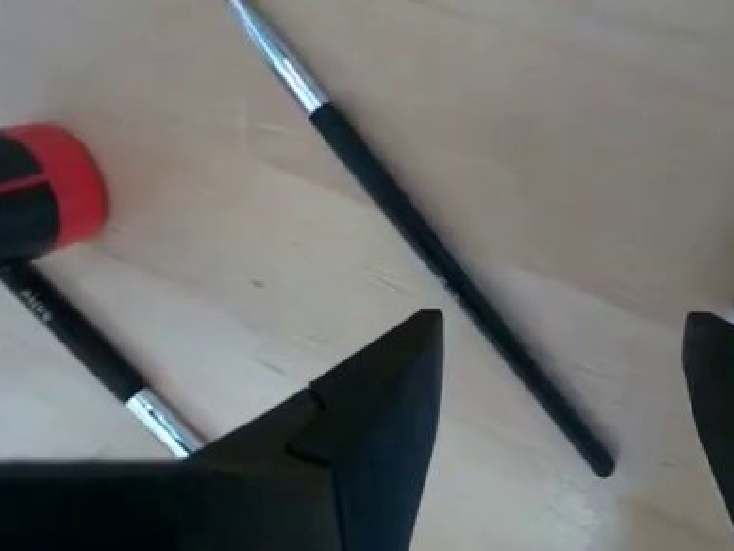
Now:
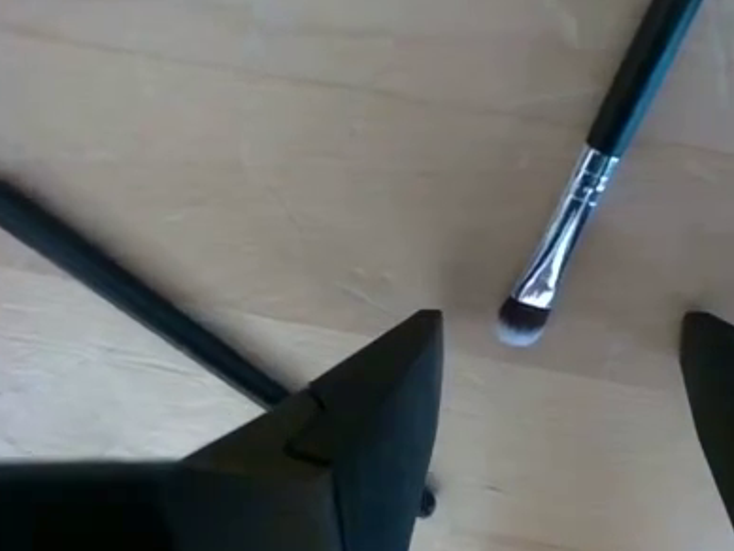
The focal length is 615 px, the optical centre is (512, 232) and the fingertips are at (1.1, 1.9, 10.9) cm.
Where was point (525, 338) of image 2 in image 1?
out of view
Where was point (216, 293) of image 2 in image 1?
[479, 236]
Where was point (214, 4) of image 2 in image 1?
out of view
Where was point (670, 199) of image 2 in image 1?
out of view
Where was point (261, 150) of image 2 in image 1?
[555, 118]
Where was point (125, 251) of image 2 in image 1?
[414, 185]
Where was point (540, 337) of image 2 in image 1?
out of view
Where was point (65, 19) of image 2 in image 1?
out of view
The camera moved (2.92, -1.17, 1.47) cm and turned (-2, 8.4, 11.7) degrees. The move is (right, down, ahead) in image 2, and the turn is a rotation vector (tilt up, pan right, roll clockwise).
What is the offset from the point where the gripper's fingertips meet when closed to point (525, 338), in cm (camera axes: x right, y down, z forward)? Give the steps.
Same point in image 1: out of view, so can't triangulate
Estimated depth ≈ 11.1 cm
Right of the camera = (x - centre x) · depth / focal length = (525 - 512) · 11.1 / 615 = 0.2 cm
Down from the camera = (y - centre y) · depth / focal length = (338 - 232) · 11.1 / 615 = 1.9 cm
From the fingertips = (right, down, depth) - fingertips = (0.2, 1.9, 11.1) - (1.1, 1.9, 10.9) = (-0.9, 0.0, 0.2) cm
Between the fingers? yes
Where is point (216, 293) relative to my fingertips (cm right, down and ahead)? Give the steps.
Same point in image 1: (479, 236)
Lens distortion: small
Corrected for the turn = (479, 236) rotated by (2, -8.4, -11.7) degrees = (387, 231)
Disparity in x = 387 - 216 = 171 px
Pixels from centre = 387 - 512 = -125 px
Depth = (focal length · move right - pixels from centre · move ahead) / disparity = (615 · 2.92 - (-125) · 1.47) / 171 = (1795.8 - (-183.75)) / 171 = 1979.55 / 171 = 11.6 cm
Right of the camera = (x - centre x) · depth / focal length = (216 - 512) · 11.6 / 615 = -5.6 cm
Down from the camera = (y - centre y) · depth / focal length = (293 - 232) · 11.6 / 615 = 1.2 cm
From the fingertips = (right, down, depth) - fingertips = (-5.6, 1.2, 11.6) - (1.1, 1.9, 10.9) = (-6.7, -0.7, 0.7) cm
Between the fingers? no
